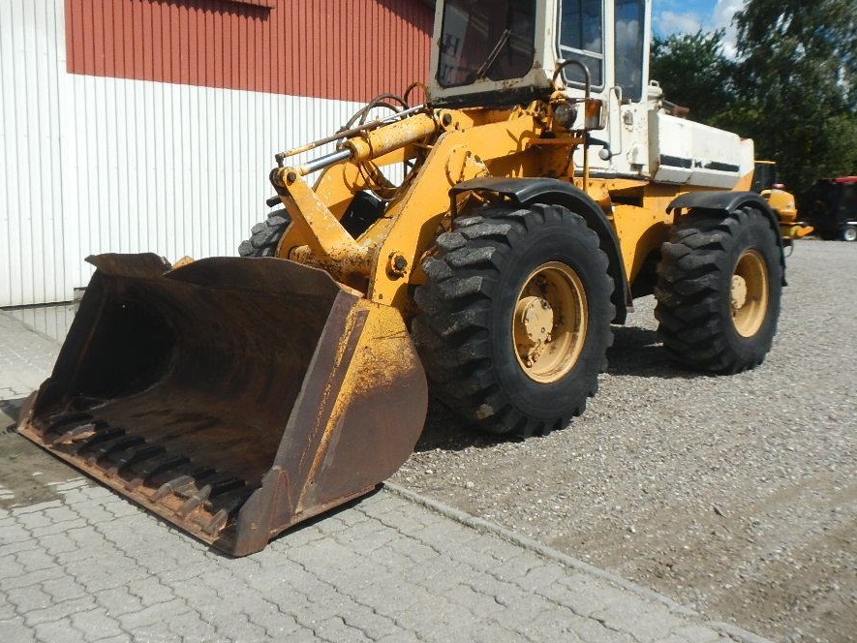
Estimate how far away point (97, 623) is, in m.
2.959
